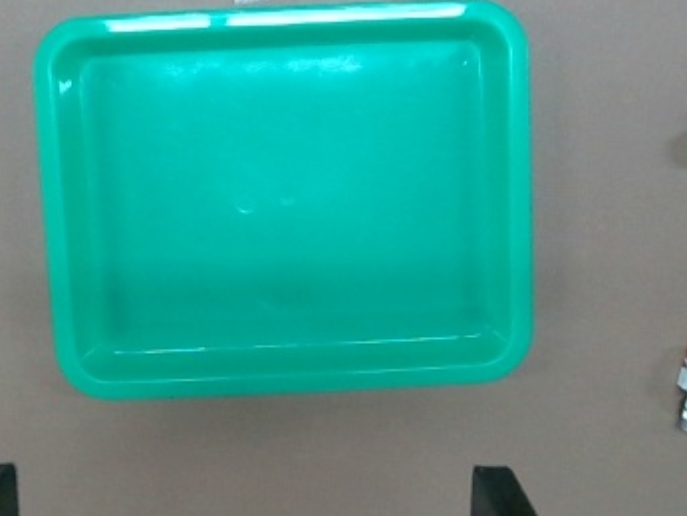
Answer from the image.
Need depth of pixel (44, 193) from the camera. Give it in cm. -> The depth is 50.3 cm.
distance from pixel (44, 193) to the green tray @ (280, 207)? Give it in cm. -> Estimated: 16.2 cm.
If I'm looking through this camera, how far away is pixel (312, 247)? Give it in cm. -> Around 55.3 cm.
